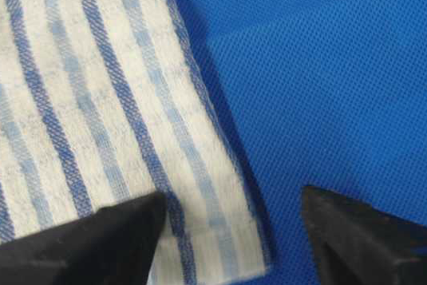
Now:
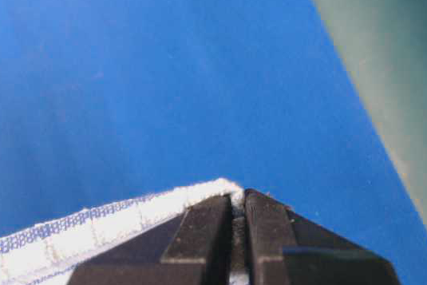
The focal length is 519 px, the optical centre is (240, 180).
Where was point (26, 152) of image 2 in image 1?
out of view
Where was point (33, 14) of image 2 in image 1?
out of view
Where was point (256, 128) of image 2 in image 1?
out of view
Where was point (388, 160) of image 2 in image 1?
out of view
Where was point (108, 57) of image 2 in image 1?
out of view
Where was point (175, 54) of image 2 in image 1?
out of view
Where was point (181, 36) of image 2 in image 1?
out of view
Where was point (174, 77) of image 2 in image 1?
out of view
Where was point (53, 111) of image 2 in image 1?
out of view
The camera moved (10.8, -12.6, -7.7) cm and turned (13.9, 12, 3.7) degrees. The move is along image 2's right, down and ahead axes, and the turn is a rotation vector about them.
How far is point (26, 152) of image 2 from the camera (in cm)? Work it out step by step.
In image 1: out of view, so can't triangulate
Depth by eye ≈ 31.3 cm
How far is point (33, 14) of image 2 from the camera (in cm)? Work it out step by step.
In image 1: out of view, so can't triangulate
Depth by eye ≈ 35.0 cm
